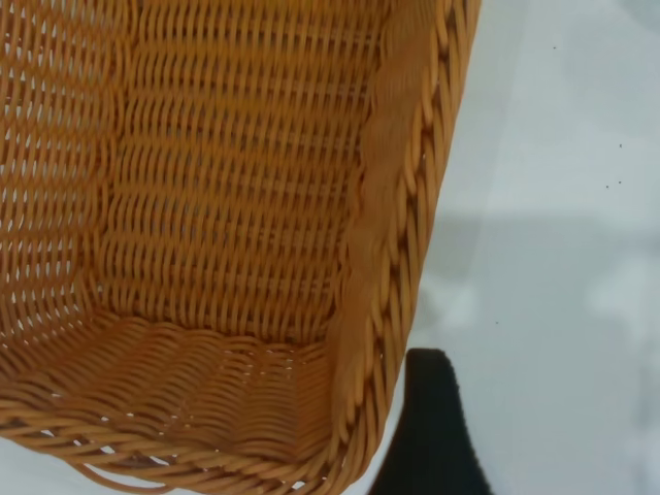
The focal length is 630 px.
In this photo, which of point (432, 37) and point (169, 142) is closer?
point (432, 37)

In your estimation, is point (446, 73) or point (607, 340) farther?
point (607, 340)

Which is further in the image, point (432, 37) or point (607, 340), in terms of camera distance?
point (607, 340)

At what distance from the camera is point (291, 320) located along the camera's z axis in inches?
12.11

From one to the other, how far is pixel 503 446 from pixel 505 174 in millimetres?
126

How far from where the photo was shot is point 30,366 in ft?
0.86

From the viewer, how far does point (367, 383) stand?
0.21 metres

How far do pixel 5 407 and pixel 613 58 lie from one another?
0.940 ft

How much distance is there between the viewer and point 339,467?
0.21 m

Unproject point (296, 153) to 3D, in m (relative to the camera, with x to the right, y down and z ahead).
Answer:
(-0.019, -0.048, 0.298)

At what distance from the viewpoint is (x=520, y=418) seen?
295 millimetres

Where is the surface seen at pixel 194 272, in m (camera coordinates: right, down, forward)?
(-0.070, 0.009, 0.312)

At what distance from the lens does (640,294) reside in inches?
11.24

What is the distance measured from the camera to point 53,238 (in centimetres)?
29.9

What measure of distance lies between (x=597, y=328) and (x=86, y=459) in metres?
0.22

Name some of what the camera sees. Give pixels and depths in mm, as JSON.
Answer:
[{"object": "basket wall", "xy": [371, 309], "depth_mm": 212}]

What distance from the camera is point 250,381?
27.5cm

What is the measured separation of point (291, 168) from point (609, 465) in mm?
200
